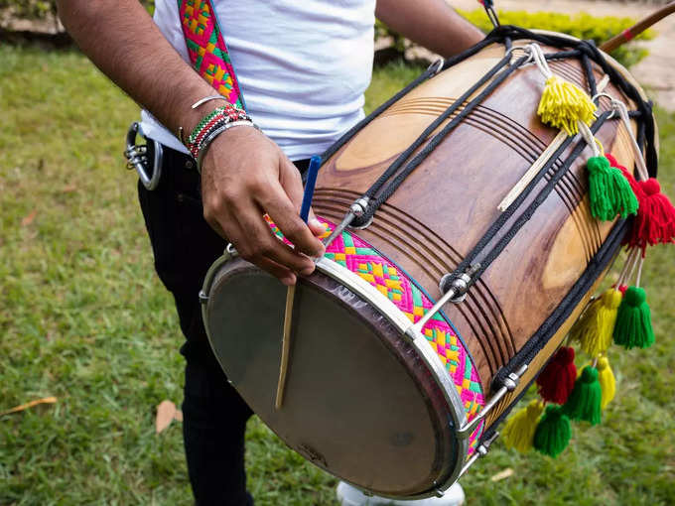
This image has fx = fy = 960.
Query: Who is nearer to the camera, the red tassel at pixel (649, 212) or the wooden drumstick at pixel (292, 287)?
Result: Measured from the camera, the closer of the red tassel at pixel (649, 212) and the wooden drumstick at pixel (292, 287) is the wooden drumstick.
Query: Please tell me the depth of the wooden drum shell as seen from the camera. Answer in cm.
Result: The wooden drum shell has a depth from the camera of 105.4 cm.
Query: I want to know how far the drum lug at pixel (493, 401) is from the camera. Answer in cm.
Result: Judging by eye, the drum lug at pixel (493, 401) is 101.7 cm from the camera.
